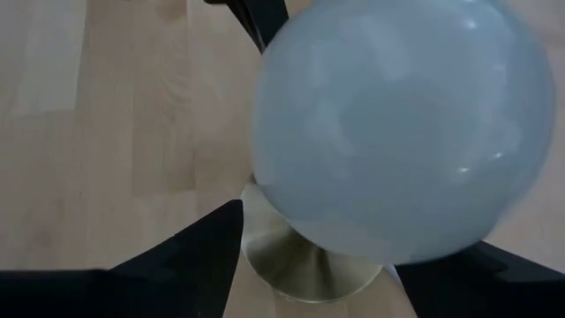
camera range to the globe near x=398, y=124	5.8 cm
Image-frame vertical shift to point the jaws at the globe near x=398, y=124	Up
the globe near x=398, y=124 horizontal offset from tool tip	1.3 cm to the right
